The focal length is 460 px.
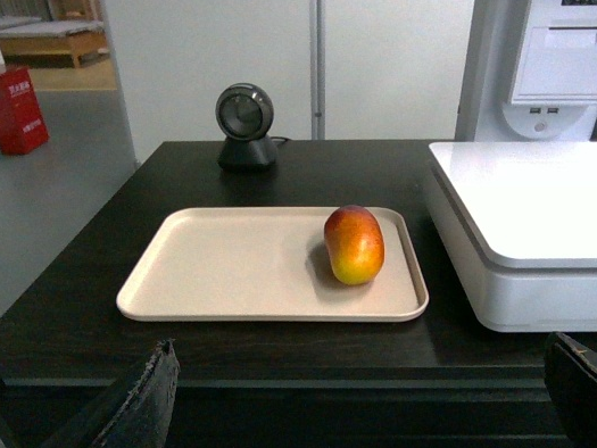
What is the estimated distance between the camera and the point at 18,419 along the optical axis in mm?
421

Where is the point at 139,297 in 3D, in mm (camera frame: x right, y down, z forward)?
(-158, 74, 459)

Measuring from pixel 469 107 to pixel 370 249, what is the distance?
354mm

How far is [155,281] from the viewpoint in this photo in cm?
48.2

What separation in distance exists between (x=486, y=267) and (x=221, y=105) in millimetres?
505

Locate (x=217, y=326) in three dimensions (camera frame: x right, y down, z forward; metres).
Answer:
(-0.074, 0.096, 0.423)

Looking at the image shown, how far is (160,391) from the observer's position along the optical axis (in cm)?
8.1

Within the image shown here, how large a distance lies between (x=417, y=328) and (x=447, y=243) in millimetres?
114

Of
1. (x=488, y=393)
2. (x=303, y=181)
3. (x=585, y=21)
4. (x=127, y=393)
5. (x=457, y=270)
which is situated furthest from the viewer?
(x=303, y=181)

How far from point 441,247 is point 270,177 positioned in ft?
1.01

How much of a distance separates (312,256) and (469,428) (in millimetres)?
235

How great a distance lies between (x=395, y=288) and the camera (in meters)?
0.46

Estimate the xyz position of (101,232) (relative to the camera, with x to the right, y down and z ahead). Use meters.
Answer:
(-0.248, 0.011, 0.588)

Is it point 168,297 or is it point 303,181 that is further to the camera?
point 303,181

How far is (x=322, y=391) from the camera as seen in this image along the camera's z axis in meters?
0.38

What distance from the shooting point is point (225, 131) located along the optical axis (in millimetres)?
747

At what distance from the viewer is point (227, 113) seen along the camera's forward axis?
73.3 cm

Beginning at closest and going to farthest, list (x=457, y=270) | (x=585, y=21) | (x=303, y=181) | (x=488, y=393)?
(x=488, y=393) < (x=457, y=270) < (x=585, y=21) < (x=303, y=181)

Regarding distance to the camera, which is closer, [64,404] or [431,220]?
[64,404]

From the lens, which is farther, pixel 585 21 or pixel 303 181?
pixel 303 181

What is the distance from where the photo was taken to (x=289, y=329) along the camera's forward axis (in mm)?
418

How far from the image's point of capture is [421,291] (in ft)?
1.45

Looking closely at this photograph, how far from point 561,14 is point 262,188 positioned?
44.7 centimetres
